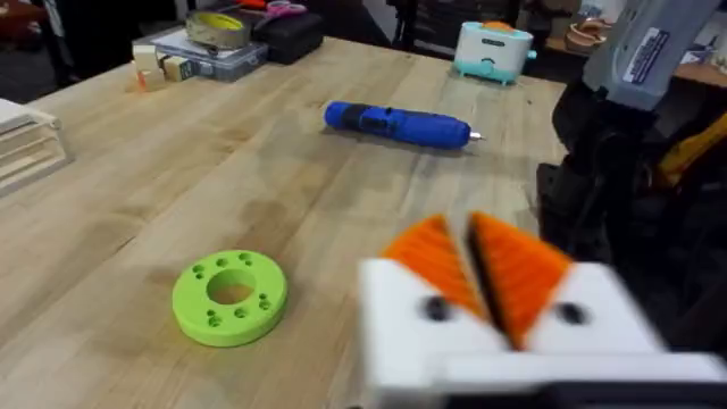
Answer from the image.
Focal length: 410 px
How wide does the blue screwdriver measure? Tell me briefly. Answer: I'd say 4.0cm.
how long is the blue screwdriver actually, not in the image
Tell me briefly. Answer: 23.0cm or so.
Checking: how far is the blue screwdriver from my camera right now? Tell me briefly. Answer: Around 55.8cm.
